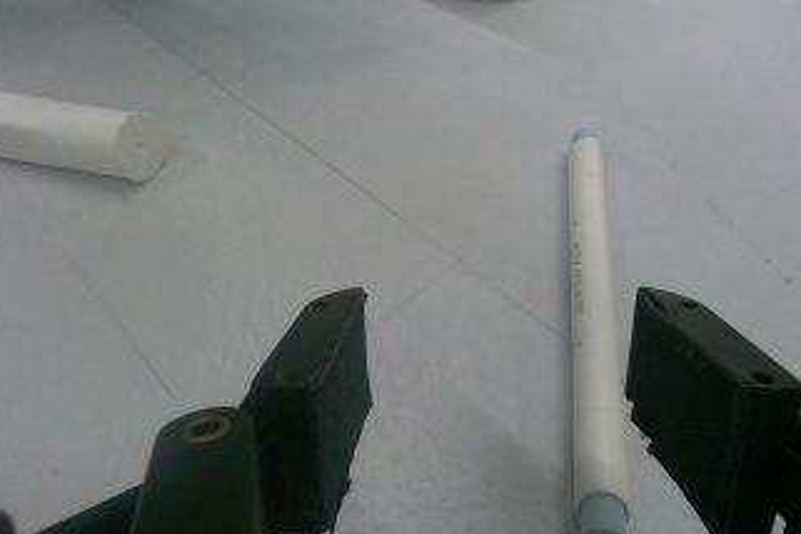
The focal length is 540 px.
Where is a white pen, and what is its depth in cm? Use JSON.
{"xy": [590, 338], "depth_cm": 15.1}
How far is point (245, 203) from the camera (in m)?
0.198
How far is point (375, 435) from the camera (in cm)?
14.4
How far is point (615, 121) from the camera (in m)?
0.230
